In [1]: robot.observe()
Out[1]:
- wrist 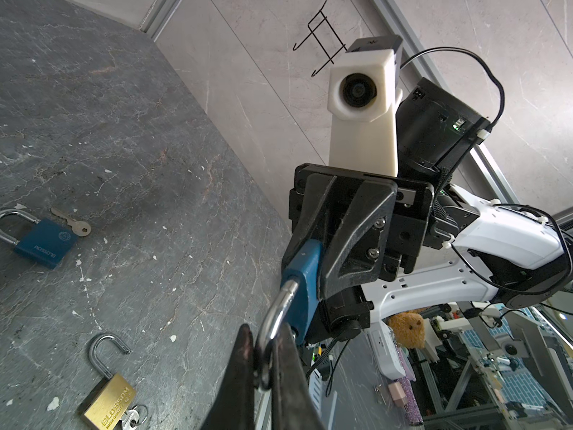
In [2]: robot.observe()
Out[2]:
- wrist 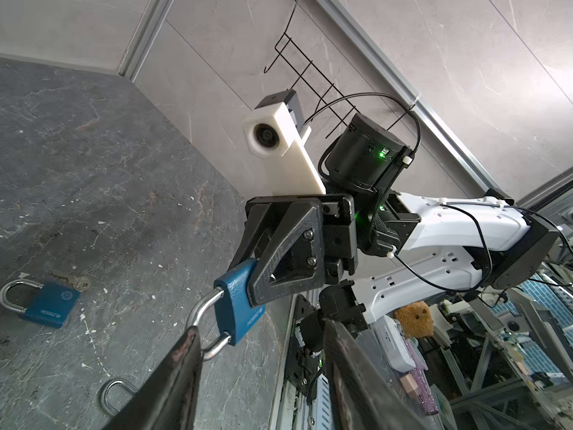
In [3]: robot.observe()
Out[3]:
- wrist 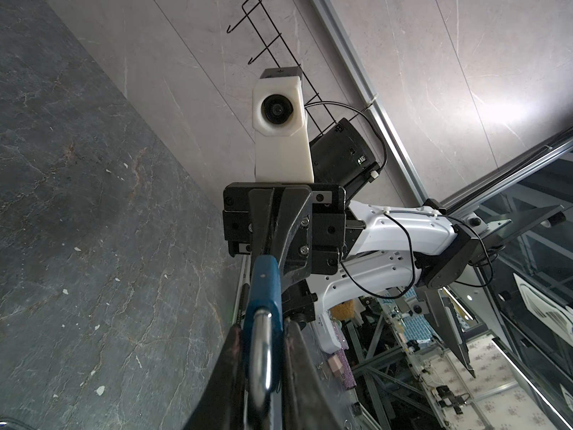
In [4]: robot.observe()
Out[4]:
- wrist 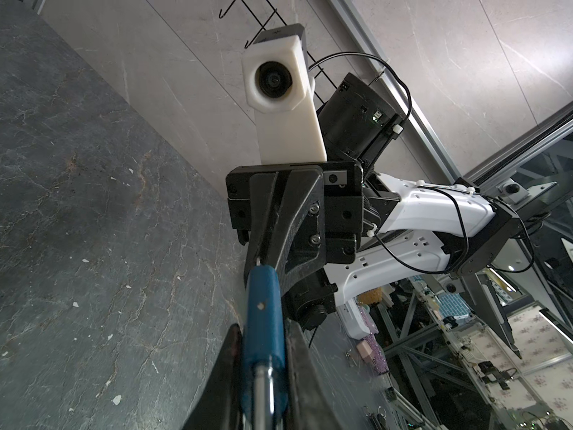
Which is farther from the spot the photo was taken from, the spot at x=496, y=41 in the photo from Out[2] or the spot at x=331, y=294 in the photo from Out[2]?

the spot at x=496, y=41 in the photo from Out[2]

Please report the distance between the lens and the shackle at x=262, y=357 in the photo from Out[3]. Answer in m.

roughly 0.070 m

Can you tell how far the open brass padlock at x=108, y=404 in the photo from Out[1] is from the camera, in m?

roughly 0.200 m

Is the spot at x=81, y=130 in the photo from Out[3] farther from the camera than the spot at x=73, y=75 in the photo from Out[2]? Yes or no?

no

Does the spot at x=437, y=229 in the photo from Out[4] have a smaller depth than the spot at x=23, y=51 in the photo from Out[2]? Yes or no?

yes

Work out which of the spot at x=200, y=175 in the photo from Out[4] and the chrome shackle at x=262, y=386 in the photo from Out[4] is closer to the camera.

the chrome shackle at x=262, y=386 in the photo from Out[4]

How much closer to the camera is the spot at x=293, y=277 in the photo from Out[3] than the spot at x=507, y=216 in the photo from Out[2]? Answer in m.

0.205 m

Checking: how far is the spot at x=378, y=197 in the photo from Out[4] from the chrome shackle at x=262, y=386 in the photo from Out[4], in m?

roughly 0.250 m

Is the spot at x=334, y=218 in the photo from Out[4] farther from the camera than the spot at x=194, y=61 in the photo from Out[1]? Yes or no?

no

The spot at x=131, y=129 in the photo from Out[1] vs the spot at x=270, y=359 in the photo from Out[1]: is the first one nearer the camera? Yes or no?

no

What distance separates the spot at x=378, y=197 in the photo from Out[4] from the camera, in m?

roughly 0.282 m

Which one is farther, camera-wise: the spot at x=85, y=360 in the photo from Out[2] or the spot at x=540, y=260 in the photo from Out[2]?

the spot at x=540, y=260 in the photo from Out[2]

